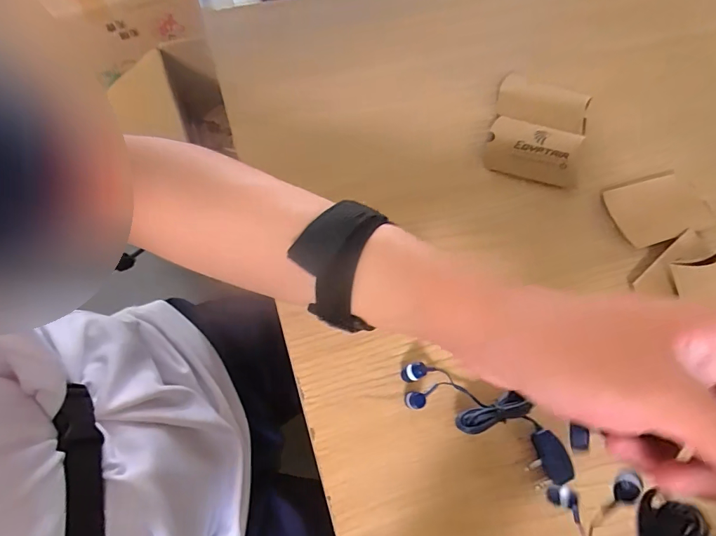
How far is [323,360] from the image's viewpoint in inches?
11.97

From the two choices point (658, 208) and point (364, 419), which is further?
point (658, 208)

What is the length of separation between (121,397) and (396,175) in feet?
1.072

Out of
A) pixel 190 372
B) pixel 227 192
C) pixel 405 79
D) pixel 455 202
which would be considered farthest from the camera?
pixel 190 372

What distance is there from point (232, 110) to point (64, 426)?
302 mm

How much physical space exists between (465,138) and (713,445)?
308mm

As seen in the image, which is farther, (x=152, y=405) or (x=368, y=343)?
(x=152, y=405)

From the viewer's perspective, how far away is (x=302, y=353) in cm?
30.5

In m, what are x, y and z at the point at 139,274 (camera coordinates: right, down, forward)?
(-0.303, 0.009, 0.570)

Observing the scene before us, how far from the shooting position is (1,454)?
0.256 m

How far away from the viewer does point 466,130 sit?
0.391 meters

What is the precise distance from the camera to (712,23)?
0.447 meters

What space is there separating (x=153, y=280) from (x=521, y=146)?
19.51 inches

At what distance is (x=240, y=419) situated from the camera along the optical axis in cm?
47.8

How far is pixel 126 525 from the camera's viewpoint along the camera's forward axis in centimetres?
33.3

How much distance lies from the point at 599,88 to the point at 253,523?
0.585m

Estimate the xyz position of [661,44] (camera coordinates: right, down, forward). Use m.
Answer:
(0.323, -0.238, 0.438)

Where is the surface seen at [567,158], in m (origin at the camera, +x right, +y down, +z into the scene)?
(0.189, -0.099, 0.371)

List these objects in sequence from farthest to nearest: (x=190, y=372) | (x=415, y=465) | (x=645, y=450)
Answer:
(x=190, y=372)
(x=415, y=465)
(x=645, y=450)

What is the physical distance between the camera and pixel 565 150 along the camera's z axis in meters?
0.377

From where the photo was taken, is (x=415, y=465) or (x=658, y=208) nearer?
(x=415, y=465)

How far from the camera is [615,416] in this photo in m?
0.147

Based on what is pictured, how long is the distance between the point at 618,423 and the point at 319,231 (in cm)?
14.6
